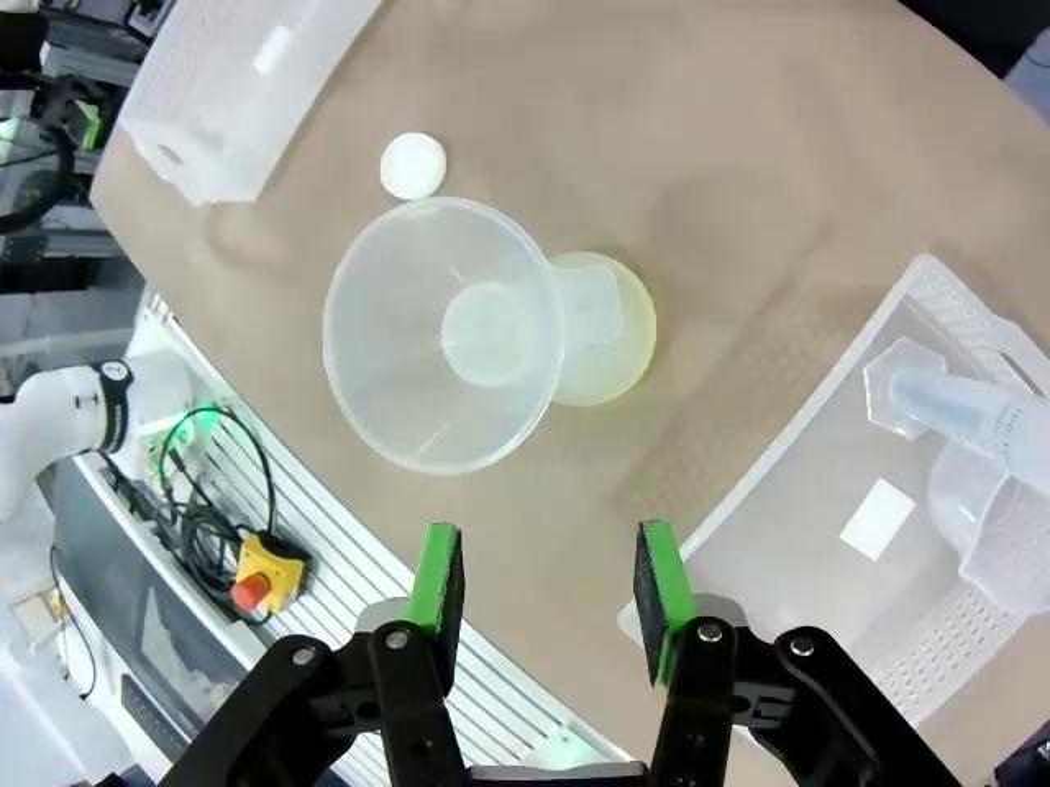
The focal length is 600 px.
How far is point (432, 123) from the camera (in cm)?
42.8
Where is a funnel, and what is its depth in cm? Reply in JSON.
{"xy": [453, 327], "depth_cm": 26.0}
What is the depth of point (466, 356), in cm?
26.0
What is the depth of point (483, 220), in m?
0.201
